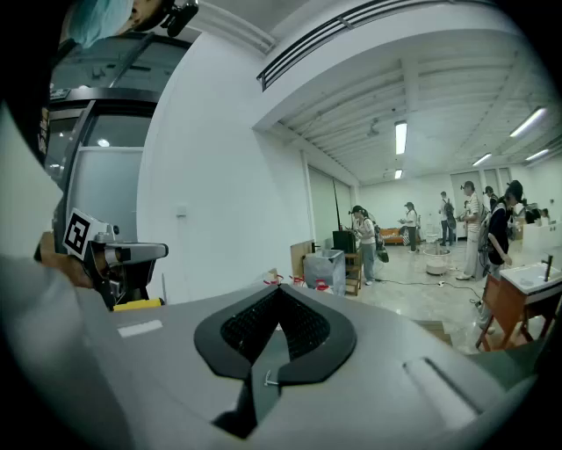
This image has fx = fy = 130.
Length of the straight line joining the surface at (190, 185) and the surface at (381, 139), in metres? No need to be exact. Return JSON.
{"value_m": 3.4}
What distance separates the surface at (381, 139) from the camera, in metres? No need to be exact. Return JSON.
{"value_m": 2.1}
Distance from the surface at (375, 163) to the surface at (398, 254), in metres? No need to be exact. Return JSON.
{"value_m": 2.8}
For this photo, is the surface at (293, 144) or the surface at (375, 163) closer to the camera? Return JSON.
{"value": "surface at (293, 144)"}
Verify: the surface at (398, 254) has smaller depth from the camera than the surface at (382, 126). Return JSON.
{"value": false}
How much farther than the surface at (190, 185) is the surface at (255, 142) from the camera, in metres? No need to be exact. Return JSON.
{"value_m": 0.6}
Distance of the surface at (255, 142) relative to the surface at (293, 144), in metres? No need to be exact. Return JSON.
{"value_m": 0.9}
